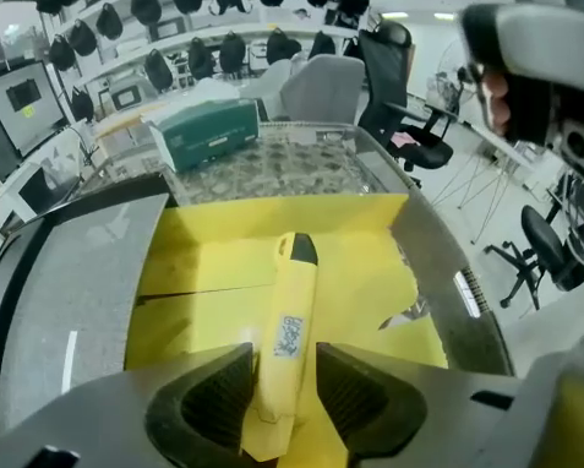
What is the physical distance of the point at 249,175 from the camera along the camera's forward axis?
27.0cm

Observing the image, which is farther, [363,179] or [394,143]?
[394,143]

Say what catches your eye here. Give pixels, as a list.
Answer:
- open yellow cardboard box (191, 288)
- yellow utility knife (288, 301)

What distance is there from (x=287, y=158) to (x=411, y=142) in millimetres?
965

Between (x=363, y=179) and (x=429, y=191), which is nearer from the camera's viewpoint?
(x=363, y=179)

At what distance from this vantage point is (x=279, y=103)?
80.8 cm

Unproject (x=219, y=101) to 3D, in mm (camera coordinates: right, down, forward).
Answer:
(-112, -217, 256)

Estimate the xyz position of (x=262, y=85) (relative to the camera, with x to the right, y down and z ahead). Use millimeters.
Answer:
(-163, -912, 975)

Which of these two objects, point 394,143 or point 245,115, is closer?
point 245,115

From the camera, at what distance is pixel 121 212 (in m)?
0.108

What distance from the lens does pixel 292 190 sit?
25.2 cm

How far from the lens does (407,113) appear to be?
2.377 feet

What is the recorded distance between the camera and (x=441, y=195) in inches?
55.59

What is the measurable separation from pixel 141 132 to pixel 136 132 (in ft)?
0.166

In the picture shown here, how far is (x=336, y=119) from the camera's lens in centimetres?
91.8

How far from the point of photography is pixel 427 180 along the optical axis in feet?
5.031

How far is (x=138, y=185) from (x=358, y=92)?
109.9 cm

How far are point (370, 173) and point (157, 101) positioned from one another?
1.489 meters
